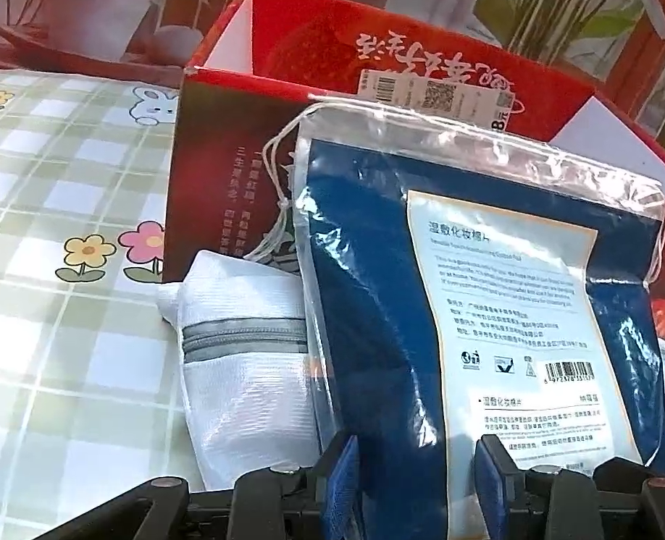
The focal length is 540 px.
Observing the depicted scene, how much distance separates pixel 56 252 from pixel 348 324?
8.03 inches

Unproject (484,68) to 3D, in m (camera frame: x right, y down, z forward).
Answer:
(0.115, -0.161, 0.393)

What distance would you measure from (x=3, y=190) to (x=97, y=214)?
2.89 inches

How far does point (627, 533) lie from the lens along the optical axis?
0.077 m

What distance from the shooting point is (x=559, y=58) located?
546 millimetres

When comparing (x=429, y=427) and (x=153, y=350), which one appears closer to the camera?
(x=429, y=427)

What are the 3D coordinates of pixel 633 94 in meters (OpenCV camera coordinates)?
(0.356, -0.224, 0.561)

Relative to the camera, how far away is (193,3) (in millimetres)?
532

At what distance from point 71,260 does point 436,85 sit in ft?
0.956

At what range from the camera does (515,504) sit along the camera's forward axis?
91 millimetres

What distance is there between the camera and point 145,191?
336 mm

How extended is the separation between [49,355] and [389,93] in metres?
0.305

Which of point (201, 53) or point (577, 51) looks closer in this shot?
point (201, 53)

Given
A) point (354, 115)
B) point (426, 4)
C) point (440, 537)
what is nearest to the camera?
point (440, 537)

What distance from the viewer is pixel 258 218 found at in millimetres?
222

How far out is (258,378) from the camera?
0.163 metres

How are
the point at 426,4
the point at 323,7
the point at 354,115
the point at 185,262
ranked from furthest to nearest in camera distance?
1. the point at 426,4
2. the point at 323,7
3. the point at 185,262
4. the point at 354,115

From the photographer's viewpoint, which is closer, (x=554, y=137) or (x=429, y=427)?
(x=429, y=427)

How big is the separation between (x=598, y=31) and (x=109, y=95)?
51.4 centimetres

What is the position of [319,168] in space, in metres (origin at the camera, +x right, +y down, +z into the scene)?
(-0.004, -0.031, 0.166)

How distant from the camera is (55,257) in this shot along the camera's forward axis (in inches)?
10.66

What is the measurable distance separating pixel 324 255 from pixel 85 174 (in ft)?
0.829

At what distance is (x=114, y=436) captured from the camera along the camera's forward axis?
203 mm
